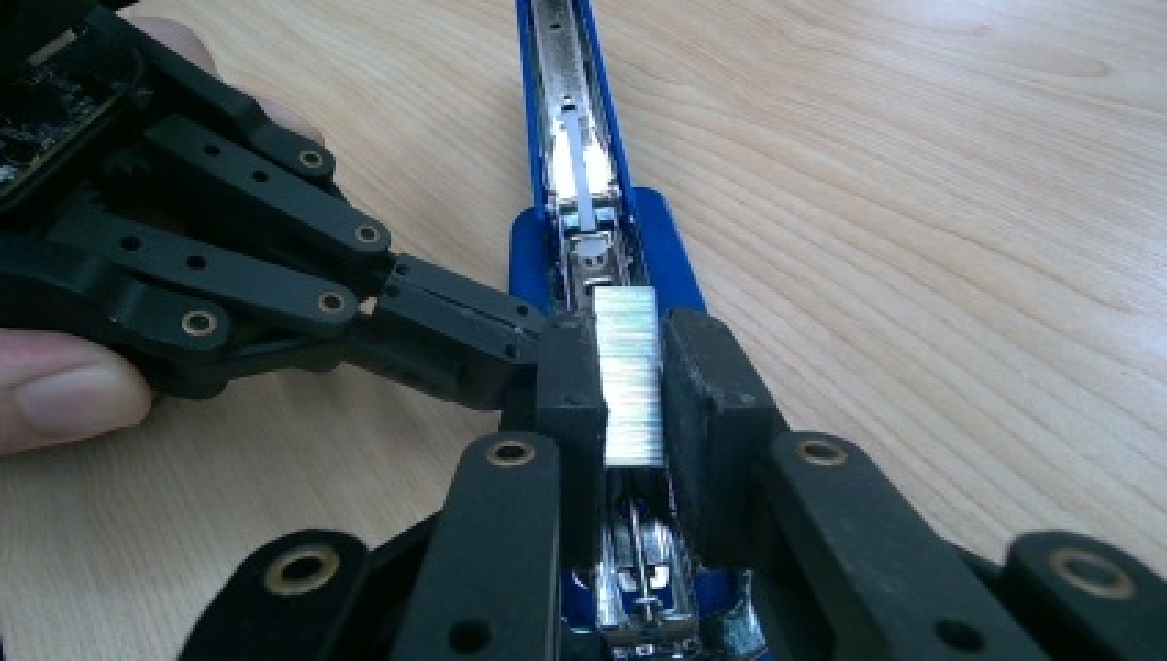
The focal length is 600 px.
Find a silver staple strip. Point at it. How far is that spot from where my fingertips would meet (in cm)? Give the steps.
Where the fingertips would meet: at (629, 364), depth ≈ 11.2 cm
Silver staple strip: at (620, 304), depth ≈ 10.1 cm
Forward = object depth − fingertip depth = 10.1 − 11.2 = -1.1 cm
Right of the fingertips ≈ -0.2 cm
Down from the fingertips ≈ -1.1 cm
Distance = √(forward² + right² + down²) = √((-1.1)² + (-0.2)² + (-1.1)²) = 1.6 cm
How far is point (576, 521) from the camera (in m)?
0.076
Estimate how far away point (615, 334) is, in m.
0.098
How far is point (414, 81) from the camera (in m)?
0.258
